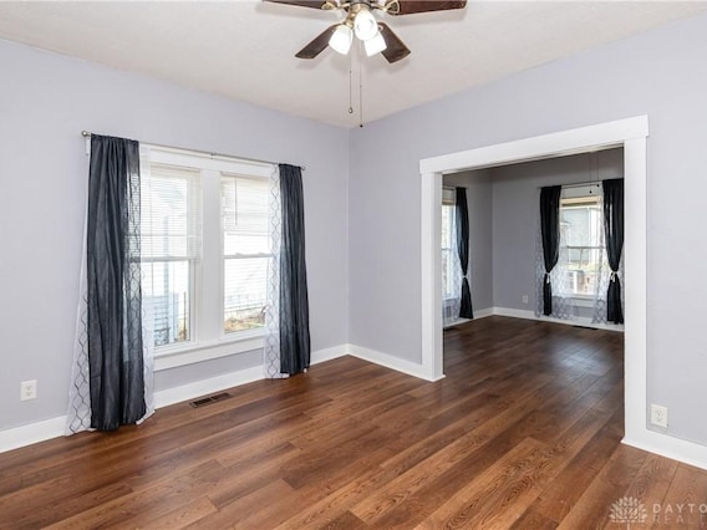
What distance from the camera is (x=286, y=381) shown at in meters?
3.91

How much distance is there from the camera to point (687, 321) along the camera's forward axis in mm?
2428

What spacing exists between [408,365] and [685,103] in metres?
3.08

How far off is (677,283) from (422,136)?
8.07ft

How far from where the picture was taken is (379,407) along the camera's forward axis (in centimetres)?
328

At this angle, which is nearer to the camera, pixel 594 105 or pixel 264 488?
pixel 264 488

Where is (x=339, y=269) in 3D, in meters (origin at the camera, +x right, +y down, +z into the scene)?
(-0.18, 0.05, 4.69)

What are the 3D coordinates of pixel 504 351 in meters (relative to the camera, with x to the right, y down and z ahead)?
(1.95, 1.11, 4.94)

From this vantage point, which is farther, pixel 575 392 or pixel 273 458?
pixel 575 392

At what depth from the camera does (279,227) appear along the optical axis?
3979 millimetres

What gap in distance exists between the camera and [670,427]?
98.3 inches

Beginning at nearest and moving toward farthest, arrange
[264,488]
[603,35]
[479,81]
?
1. [264,488]
2. [603,35]
3. [479,81]

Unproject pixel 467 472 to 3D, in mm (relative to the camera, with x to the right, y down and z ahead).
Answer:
(696, 1267, 2343)

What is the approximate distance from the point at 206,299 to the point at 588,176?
6.12m

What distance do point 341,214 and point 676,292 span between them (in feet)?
10.6

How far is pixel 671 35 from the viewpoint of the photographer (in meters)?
2.46

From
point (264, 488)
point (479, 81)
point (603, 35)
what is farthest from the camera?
point (479, 81)

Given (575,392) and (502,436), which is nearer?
(502,436)

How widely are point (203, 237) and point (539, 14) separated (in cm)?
310

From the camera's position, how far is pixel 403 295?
165 inches

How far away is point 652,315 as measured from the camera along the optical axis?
8.37 feet

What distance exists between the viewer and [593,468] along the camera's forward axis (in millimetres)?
2367

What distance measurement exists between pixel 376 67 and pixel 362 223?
1.87 metres
